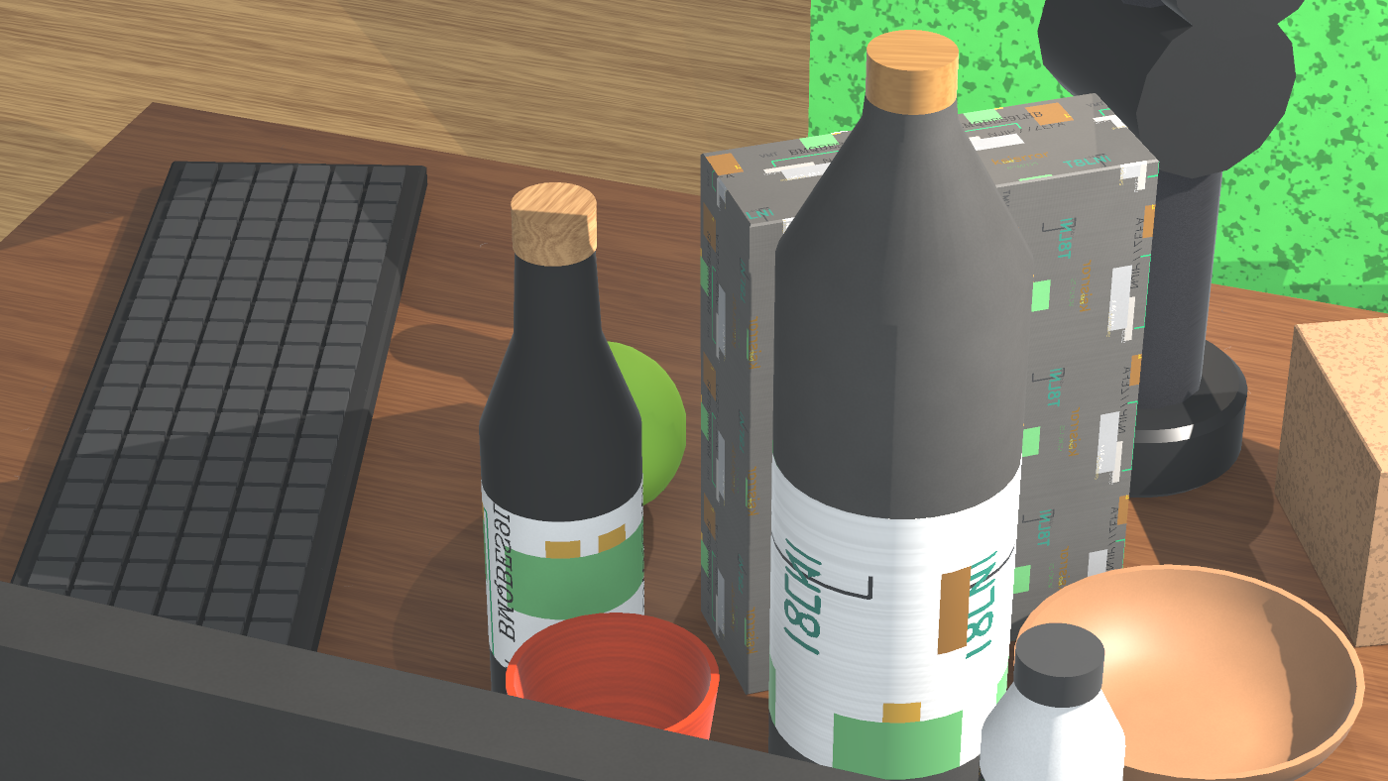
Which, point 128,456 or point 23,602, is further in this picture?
point 128,456

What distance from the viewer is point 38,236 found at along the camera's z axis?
60.05 inches

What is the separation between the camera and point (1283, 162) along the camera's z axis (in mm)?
2374

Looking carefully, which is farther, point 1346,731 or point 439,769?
point 1346,731

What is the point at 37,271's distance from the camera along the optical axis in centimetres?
149.7

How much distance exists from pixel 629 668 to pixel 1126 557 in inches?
10.51

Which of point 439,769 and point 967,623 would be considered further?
point 967,623

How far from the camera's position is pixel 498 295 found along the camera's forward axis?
1.476 meters

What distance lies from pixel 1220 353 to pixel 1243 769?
252 mm

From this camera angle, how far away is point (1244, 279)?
8.003ft

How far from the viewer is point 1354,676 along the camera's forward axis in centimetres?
117.1

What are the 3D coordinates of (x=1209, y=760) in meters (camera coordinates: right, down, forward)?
(0.197, 0.142, 1.176)

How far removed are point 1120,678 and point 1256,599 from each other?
0.063 m

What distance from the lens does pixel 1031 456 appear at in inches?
47.15

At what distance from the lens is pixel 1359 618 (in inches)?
48.57

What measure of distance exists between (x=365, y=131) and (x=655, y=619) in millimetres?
2330

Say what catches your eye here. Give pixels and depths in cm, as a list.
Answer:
- bottle [558,440]: 110.3 cm
- keyboard [233,399]: 136.8 cm

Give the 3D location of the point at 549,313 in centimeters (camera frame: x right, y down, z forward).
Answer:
(-5.1, -2.7, 108.8)
